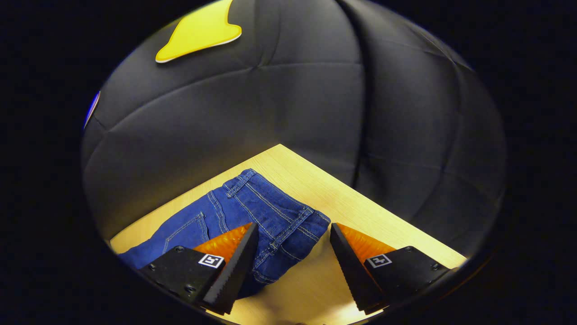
Prompt: Where along the depth axis is the spot at [304, 116], counting from the camera?
a. 0.088 meters b. 0.760 meters c. 0.370 meters d. 0.180 meters
Response: c. 0.370 meters

Prompt: So how far away from us is the spot at [322, 81] in this picture?
a. 0.324 meters b. 0.148 meters c. 0.068 meters
Response: a. 0.324 meters

Prompt: Can you estimate how far the spot at [322, 81] is from the spot at [304, 116]?
a. 0.125 meters b. 0.260 meters
Response: a. 0.125 meters

Prompt: Depth to the spot at [189, 169], please.
a. 0.150 meters b. 0.265 meters c. 0.470 meters
Response: b. 0.265 meters

